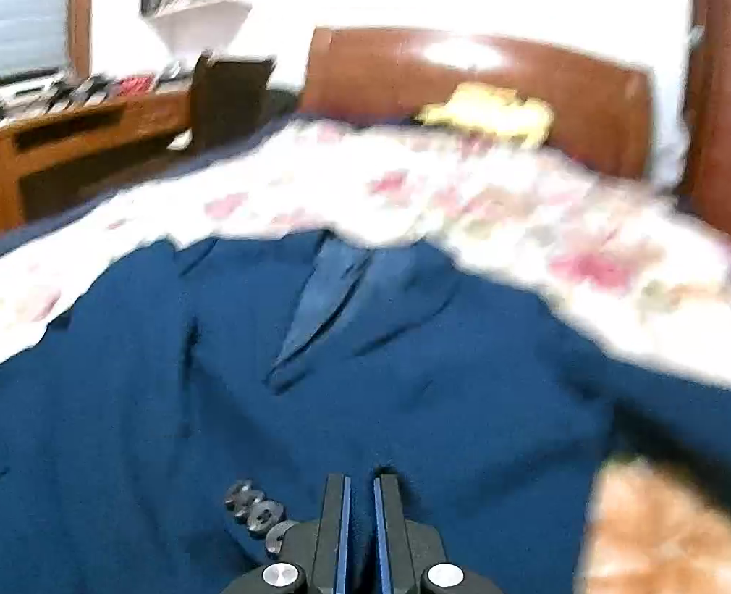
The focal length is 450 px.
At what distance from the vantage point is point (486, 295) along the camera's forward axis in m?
0.376

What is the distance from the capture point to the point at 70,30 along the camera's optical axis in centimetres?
134.3

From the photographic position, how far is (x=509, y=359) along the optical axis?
0.297 meters

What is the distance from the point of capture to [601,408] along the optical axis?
0.243 meters

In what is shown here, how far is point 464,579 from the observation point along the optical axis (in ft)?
0.232

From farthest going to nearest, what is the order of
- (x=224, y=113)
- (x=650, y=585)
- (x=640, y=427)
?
1. (x=224, y=113)
2. (x=640, y=427)
3. (x=650, y=585)

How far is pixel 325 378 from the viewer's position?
0.283 meters

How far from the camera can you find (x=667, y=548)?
0.550 feet

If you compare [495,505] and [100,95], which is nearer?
[495,505]

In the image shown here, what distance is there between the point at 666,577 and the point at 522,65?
1.729 m

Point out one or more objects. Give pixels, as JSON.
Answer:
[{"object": "buttoned sleeve cuff", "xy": [255, 511]}]

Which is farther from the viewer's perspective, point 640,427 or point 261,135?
point 261,135

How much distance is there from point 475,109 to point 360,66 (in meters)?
0.495

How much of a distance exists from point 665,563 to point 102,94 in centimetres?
196.9

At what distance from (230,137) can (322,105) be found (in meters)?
0.464

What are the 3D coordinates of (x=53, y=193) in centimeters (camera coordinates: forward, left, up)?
(122.9, 99.8, 37.6)

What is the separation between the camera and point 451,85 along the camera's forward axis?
5.171ft

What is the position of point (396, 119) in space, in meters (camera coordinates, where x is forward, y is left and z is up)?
(1.659, -0.115, 0.676)
